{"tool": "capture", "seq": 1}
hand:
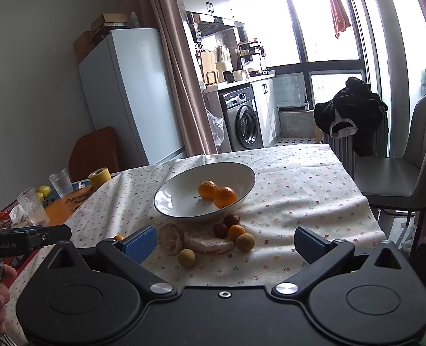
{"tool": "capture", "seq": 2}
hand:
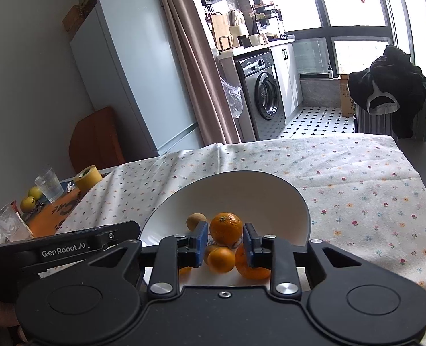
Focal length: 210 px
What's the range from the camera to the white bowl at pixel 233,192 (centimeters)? 30.2
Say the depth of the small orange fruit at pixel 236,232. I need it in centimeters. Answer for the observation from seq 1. 30.3
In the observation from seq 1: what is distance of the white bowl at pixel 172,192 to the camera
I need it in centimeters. 46.0
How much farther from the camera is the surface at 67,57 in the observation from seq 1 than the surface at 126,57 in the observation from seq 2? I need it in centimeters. 28.4
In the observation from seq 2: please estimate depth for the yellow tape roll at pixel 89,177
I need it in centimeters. 51.7
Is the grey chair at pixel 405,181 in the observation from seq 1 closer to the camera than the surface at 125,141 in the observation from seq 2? Yes.
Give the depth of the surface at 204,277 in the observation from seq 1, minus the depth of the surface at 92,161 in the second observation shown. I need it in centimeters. -83.3
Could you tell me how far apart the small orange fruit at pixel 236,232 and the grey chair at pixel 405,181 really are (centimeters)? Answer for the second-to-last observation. 94.2
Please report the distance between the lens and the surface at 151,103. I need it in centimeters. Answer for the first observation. 120.8
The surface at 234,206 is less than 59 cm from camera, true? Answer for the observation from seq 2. Yes.
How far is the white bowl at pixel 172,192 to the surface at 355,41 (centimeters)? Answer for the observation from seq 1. 277.2
